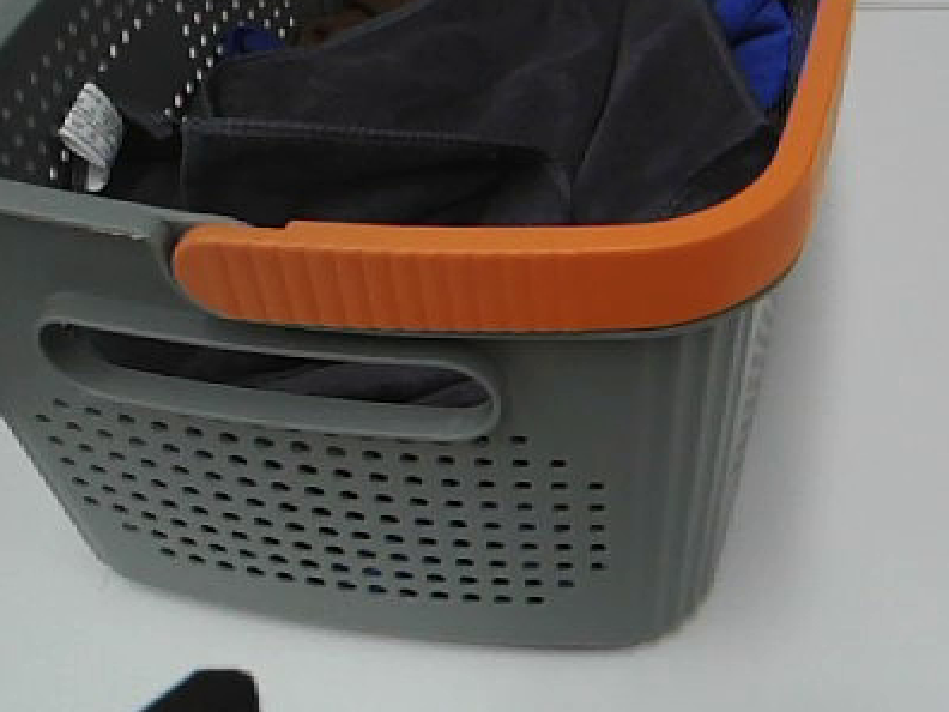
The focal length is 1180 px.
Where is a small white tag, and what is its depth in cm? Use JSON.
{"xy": [92, 130], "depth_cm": 40.8}
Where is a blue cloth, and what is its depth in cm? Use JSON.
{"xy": [756, 25], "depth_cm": 51.5}
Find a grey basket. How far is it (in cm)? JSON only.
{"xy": [418, 519], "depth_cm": 34.8}
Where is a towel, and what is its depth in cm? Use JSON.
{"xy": [490, 85], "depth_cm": 53.8}
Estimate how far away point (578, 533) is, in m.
0.350
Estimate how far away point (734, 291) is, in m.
0.271
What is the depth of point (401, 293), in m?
0.264
